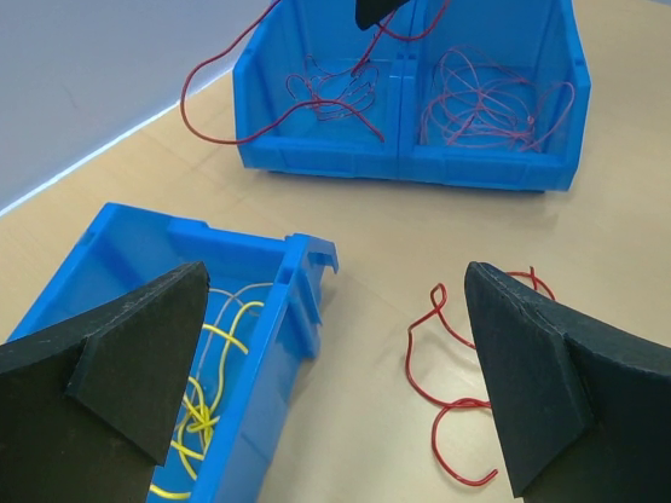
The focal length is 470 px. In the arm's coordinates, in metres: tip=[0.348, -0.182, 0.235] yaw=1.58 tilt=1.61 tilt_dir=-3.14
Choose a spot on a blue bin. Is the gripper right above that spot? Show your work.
Blue bin: pixel (128, 246)
Going straight down, the gripper lands at: (378, 461)
Error right in the image: about -0.174 m
Error up in the image: about 0.130 m
Image right, in the arm's axes = (cos(yaw), sin(yaw)) = (cos(1.58), sin(1.58)) = (-0.009, 1.000)
Image up, in the arm's axes = (-sin(yaw), cos(yaw)) = (-1.000, -0.009)
Move = error right * image right + error up * image up = -0.174 * (-0.009, 1.000) + 0.130 * (-1.000, -0.009) = (-0.128, -0.175) m
New position = tip + move = (0.348, -0.182) + (-0.128, -0.175) = (0.220, -0.357) m
Length of the move = sqrt((-0.128)^2 + (-0.175)^2) = 0.217 m
Lined up (within 0.02 m)? 0.217 >= 0.02, so no
